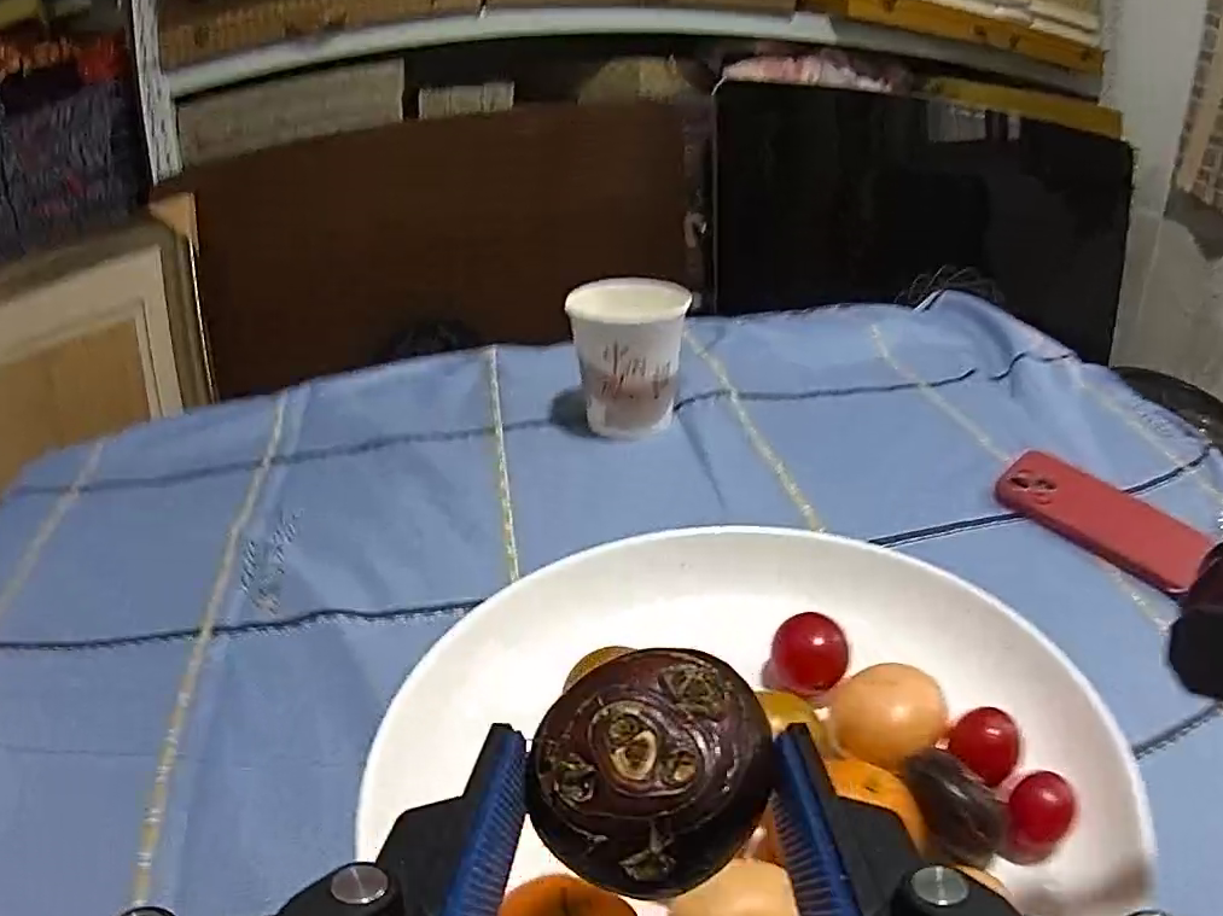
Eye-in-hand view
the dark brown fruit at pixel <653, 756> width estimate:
4 cm
